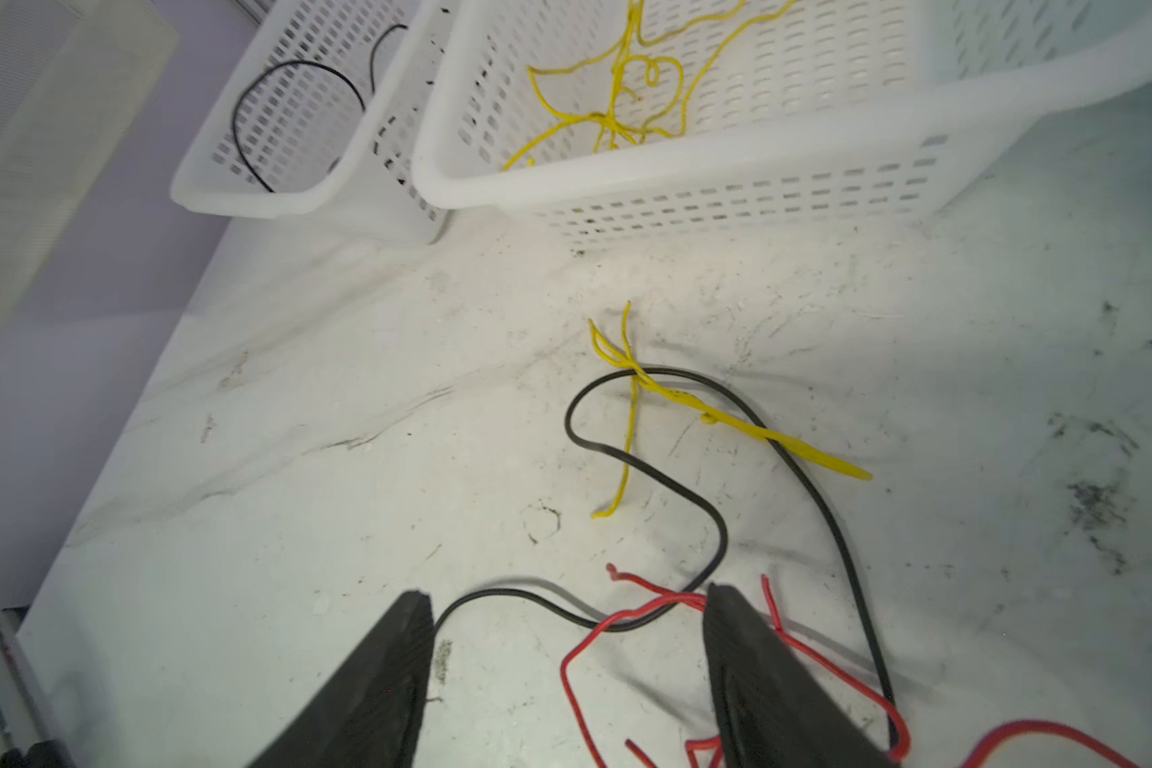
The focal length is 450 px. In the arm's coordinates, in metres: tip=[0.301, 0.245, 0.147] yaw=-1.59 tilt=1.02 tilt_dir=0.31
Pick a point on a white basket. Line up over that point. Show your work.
White basket: pixel (1015, 35)
Going straight down, the gripper lands at: (691, 603)
Error right in the picture ≈ 0.155 m
Error up in the picture ≈ 0.174 m
Picture right, in the arm's axes = (cos(yaw), sin(yaw)) = (cos(-1.59), sin(-1.59)) = (-0.019, -1.000)
Picture up, in the arm's axes = (-sin(yaw), cos(yaw)) = (1.000, -0.019)
Move = error right · picture right + error up · picture up = 0.155 · (-0.019, -1.000) + 0.174 · (1.000, -0.019) = (0.171, -0.158) m
Target = tip + move = (0.301, 0.245) + (0.171, -0.158) = (0.472, 0.087) m
Distance to move = √(0.171² + (-0.158)²) = 0.233 m
Already lined up (within 0.02 m)? 0.233 ≥ 0.02, so no
